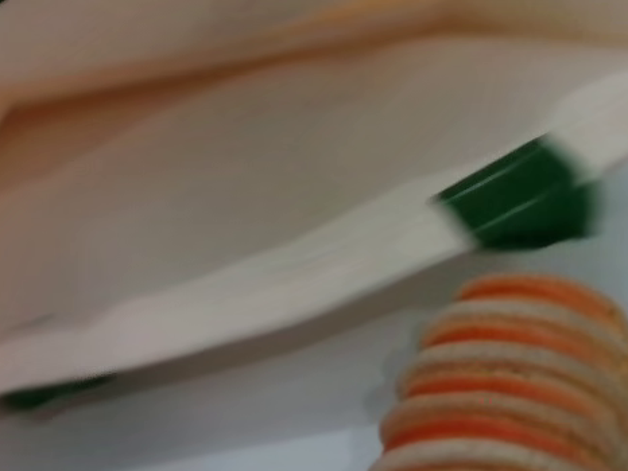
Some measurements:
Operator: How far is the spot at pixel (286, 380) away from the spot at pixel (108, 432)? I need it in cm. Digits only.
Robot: 6.1
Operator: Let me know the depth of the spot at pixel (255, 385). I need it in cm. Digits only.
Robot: 27.9
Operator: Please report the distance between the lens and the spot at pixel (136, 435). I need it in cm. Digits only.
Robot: 26.7
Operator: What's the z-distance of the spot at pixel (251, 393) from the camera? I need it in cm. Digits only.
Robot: 27.8
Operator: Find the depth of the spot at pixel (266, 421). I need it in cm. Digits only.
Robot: 27.2
